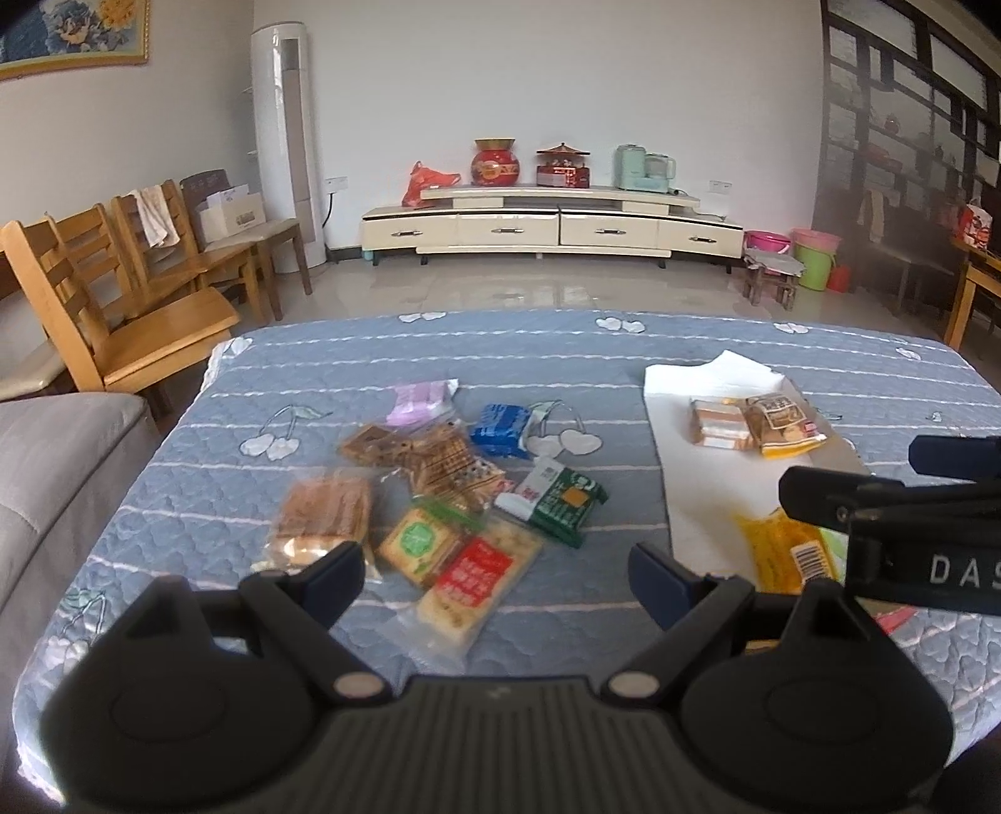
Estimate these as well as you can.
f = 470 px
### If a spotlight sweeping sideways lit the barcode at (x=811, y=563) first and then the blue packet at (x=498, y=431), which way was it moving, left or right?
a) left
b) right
a) left

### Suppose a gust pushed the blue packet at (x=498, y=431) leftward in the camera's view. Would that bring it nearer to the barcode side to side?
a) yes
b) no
b) no

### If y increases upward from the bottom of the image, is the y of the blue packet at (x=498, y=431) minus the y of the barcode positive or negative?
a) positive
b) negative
a) positive

